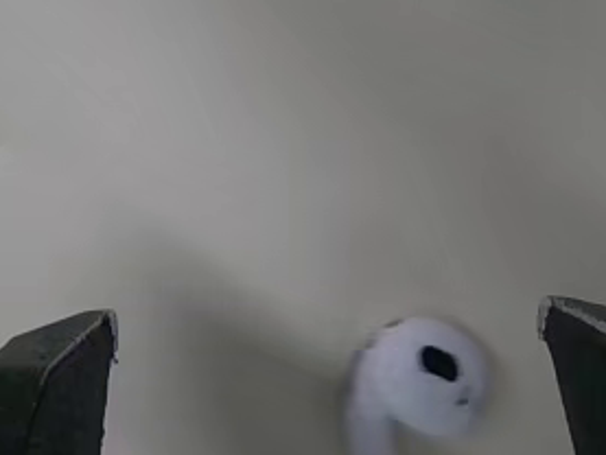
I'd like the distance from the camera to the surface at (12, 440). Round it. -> About 7 centimeters
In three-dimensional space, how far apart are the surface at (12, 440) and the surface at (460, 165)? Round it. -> About 7 centimeters
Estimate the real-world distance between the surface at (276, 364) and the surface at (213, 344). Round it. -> About 1 centimeter
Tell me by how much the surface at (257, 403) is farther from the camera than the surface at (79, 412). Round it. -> About 3 centimeters
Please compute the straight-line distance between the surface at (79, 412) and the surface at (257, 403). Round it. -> About 4 centimeters
